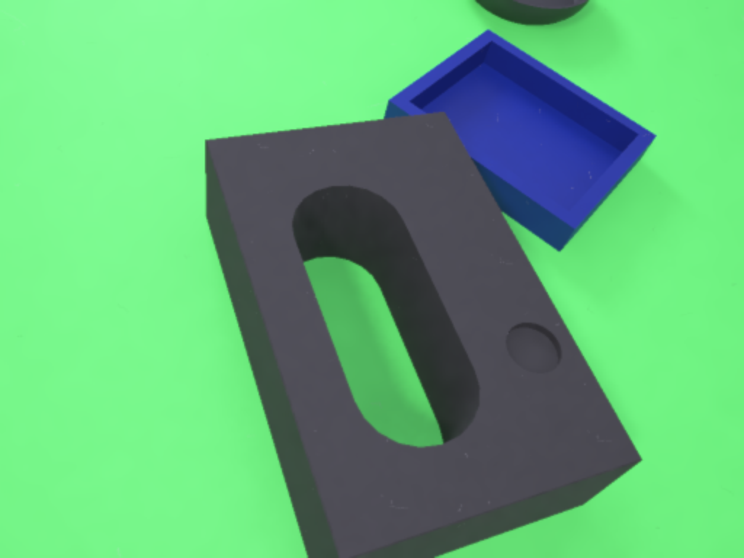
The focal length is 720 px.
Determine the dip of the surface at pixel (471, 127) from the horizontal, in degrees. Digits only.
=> 0
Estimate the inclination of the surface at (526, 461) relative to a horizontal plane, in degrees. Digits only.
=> 0
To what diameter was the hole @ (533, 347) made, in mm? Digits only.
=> 22
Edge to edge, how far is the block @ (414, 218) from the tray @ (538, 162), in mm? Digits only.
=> 17
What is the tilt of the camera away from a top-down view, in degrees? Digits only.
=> 37
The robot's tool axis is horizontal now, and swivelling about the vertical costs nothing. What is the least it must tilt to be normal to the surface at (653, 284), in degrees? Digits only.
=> 90
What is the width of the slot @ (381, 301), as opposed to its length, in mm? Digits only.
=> 46
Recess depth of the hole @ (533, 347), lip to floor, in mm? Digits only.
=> 4
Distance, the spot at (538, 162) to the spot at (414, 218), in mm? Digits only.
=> 134
